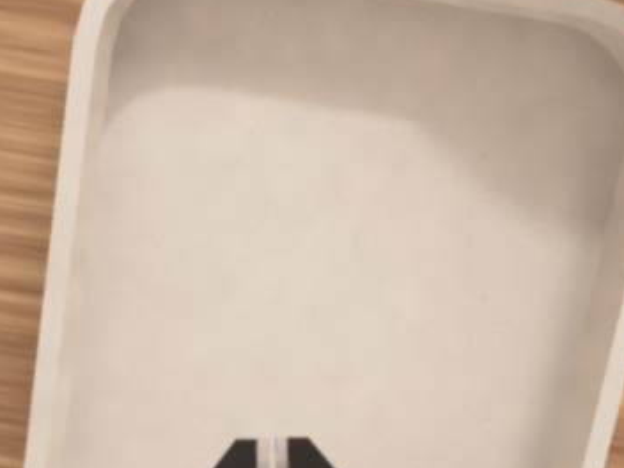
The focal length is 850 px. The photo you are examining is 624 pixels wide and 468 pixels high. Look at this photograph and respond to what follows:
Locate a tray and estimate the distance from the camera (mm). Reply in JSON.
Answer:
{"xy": [348, 257], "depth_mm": 177}

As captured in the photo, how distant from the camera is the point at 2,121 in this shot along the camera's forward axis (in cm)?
17.2

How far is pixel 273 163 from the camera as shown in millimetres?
173

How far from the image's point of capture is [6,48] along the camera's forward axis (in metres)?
0.170

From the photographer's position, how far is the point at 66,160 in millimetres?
156

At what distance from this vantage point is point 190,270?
17.6cm

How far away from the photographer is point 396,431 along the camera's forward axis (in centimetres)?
18.4

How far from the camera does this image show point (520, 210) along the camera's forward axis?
17.6 cm

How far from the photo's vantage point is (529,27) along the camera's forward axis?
170mm
